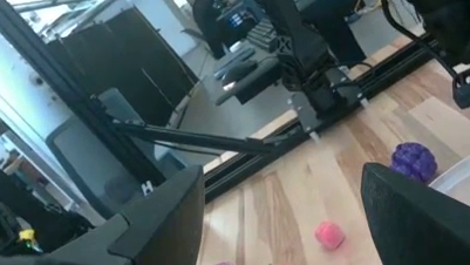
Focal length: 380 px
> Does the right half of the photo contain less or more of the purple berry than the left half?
More.
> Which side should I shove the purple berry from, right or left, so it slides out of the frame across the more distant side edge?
Right.
